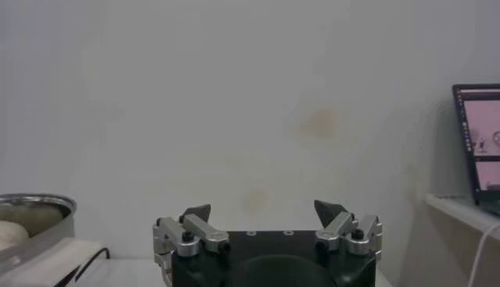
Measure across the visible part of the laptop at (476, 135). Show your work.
Actual size ≈ 25.5 cm
Endpoints: (476, 84), (476, 203)
Apparent size = 203 - 84 = 119 px
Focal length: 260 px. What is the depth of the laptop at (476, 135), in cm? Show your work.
Depth = focal length · actual size / apparent size = 260 · 25.5 / 119 = 55.7 cm
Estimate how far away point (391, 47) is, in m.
0.56
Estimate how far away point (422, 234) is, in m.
0.61
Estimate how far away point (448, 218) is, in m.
0.60
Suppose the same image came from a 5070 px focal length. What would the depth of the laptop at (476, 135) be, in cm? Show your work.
Depth = focal length · actual size / apparent size = 5070 · 25.5 / 119 = 1086.4 cm
